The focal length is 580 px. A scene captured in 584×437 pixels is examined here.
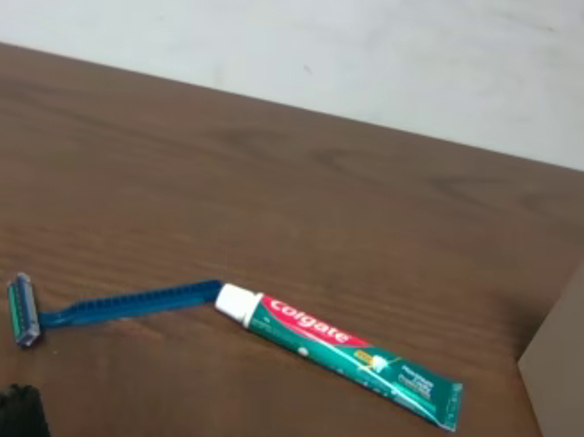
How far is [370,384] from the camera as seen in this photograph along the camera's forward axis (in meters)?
0.313

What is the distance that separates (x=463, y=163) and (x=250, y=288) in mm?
322

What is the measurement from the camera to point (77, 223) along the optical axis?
1.259ft

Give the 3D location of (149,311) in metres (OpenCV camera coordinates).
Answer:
(-0.081, 0.053, 0.333)

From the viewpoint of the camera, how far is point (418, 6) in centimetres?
55.4

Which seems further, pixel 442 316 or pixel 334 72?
pixel 334 72

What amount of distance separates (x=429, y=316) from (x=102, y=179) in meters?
0.254

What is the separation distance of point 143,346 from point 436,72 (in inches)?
16.54

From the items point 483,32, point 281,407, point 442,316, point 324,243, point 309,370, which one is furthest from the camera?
point 483,32

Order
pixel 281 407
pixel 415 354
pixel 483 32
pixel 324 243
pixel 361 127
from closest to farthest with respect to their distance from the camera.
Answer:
pixel 281 407
pixel 415 354
pixel 324 243
pixel 483 32
pixel 361 127

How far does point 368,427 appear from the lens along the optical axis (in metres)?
0.300

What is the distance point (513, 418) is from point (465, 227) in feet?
0.644

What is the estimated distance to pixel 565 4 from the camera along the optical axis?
1.792ft

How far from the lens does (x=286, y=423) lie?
29.2 cm

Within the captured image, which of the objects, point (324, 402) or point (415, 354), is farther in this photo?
point (415, 354)

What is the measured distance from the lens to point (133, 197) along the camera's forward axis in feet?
1.382

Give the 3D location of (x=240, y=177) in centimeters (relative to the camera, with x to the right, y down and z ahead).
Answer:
(-4.2, -3.4, 47.7)

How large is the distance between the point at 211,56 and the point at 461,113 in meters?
0.270

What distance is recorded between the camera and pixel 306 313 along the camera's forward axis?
360 mm

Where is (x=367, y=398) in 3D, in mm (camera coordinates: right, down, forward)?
(41, 98, 315)

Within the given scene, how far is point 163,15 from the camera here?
0.569 m

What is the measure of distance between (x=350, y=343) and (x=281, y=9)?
0.366 m

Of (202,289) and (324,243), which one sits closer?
(202,289)
